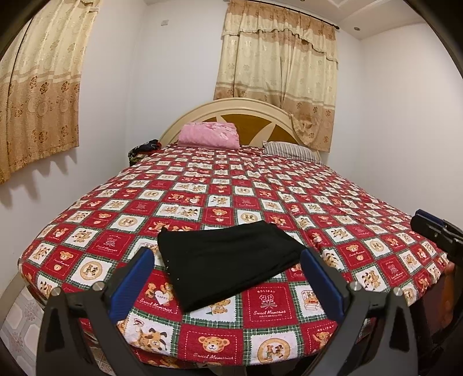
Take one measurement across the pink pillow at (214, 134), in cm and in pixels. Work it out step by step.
Actual size ≈ 54.5 cm
Opposite edges: (179, 133), (238, 136)
Size in the image = √((238 - 179)² + (136 - 133)²) = 59 px
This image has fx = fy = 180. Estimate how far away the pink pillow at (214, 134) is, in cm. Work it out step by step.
Distance = focal length · actual size / size in the image = 180 · 54.5 / 59 = 166.3 cm
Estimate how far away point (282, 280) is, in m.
0.309
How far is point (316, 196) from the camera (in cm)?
71.9
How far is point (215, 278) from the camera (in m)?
0.269
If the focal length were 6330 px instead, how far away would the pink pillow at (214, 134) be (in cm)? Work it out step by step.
Distance = focal length · actual size / size in the image = 6330 · 54.5 / 59 = 5847.2 cm
